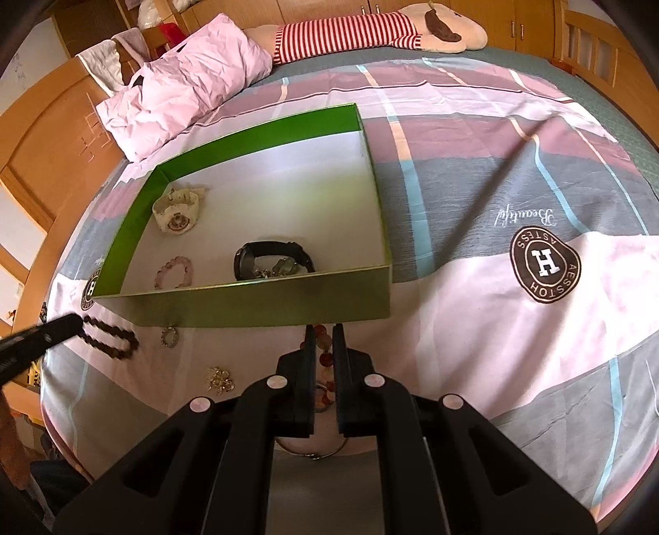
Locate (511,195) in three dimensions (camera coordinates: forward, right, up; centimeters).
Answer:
(20.1, 18.9, 7.4)

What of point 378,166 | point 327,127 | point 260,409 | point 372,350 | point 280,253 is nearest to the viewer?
point 260,409

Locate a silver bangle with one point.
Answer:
(312, 452)

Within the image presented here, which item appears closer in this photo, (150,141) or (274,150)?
(274,150)

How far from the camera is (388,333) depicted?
0.574 feet

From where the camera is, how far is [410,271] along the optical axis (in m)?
0.198

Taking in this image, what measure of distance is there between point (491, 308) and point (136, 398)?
1.132ft

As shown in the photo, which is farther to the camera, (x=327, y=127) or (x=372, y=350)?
(x=327, y=127)

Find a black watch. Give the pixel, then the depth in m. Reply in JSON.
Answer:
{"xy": [244, 263], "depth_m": 0.204}

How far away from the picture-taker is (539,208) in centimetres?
19.6

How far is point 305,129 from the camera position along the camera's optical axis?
25.4 cm

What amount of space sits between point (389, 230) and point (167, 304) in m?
0.197

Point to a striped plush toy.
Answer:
[370,30]

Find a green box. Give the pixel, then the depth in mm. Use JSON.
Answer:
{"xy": [268, 304], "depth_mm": 159}

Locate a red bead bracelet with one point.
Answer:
(325, 358)

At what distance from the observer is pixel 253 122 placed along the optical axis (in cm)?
43.1

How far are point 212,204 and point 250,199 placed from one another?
2.43 inches

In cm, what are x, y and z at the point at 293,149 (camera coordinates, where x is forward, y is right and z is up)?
(27.6, -3.9, 14.1)

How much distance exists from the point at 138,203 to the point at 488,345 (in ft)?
1.283

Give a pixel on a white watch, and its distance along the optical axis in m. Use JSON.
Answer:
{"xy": [177, 212], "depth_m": 0.260}

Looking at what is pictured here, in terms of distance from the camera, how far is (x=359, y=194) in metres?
0.254

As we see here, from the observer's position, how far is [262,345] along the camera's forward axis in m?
0.193

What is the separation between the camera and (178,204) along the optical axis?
263 millimetres
